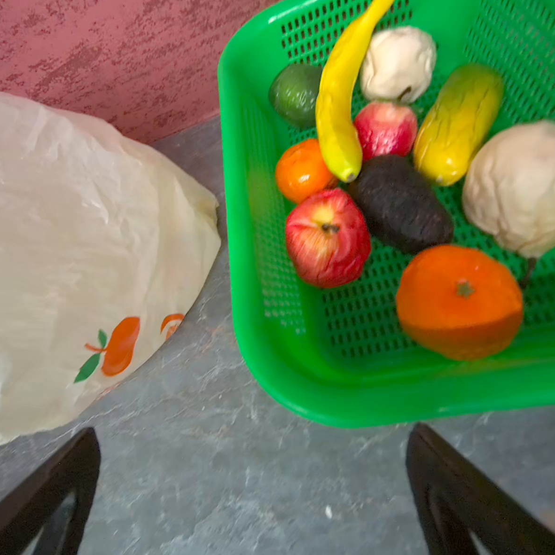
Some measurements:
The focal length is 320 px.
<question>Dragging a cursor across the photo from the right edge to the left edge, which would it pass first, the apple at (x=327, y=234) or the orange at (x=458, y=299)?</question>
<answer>The orange</answer>
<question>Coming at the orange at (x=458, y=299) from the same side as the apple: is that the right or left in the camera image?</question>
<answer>Left</answer>
